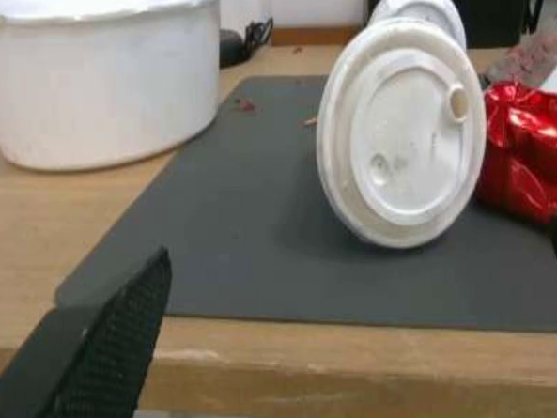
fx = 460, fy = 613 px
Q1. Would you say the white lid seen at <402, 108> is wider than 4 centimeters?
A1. yes

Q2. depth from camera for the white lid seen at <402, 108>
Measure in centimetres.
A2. Approximately 22 centimeters.

